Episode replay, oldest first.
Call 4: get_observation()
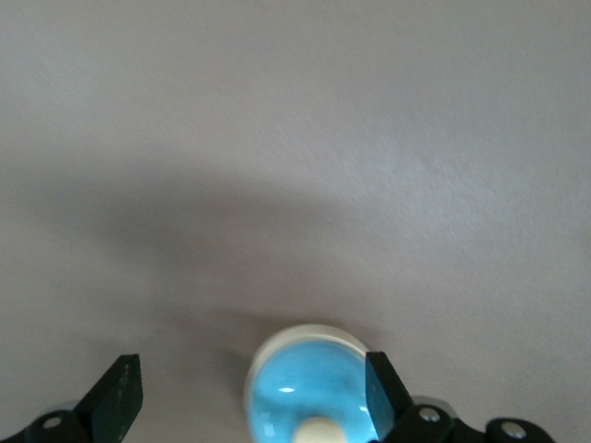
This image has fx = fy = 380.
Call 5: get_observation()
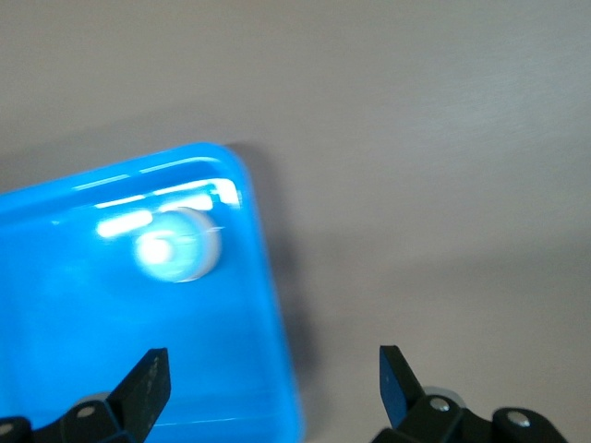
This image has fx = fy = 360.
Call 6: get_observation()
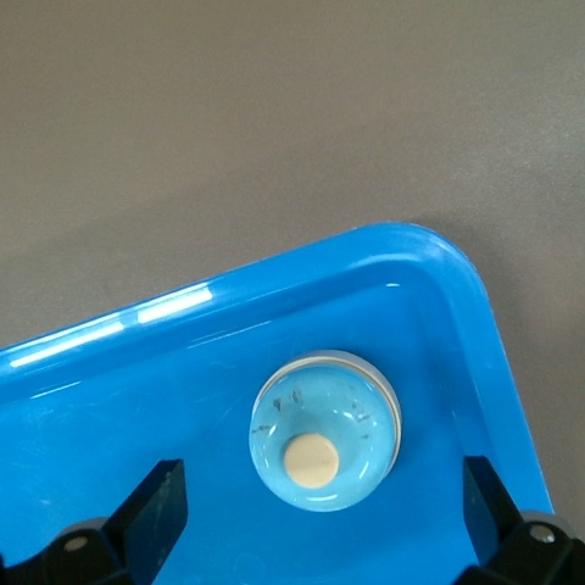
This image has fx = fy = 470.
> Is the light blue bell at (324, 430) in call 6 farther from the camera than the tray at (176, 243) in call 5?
No.
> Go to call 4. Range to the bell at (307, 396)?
15 cm.
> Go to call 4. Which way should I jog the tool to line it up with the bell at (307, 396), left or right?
Right.
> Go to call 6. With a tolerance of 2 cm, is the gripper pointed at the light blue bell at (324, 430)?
Yes.
